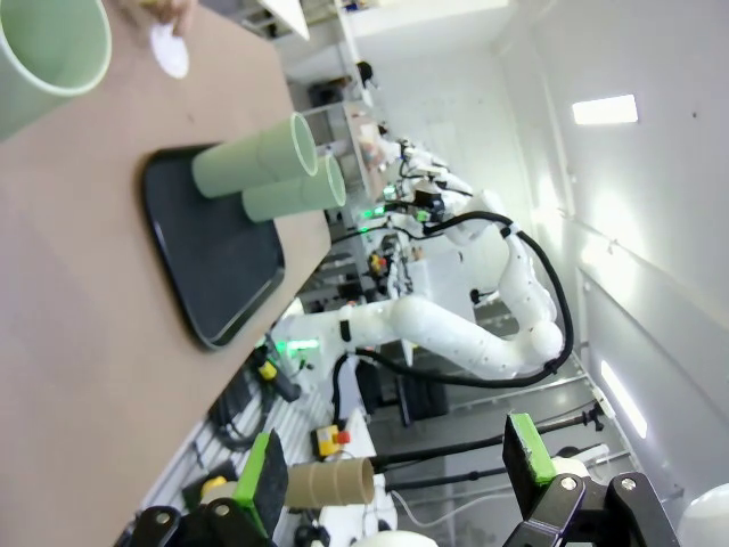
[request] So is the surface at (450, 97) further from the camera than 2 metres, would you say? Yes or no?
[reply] Yes.
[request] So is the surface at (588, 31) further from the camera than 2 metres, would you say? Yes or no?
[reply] Yes.
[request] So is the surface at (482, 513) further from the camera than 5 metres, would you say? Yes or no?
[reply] No.
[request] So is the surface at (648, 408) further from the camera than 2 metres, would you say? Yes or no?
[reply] Yes.
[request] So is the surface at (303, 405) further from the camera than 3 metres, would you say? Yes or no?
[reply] No.
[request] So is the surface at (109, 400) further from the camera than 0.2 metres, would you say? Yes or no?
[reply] Yes.
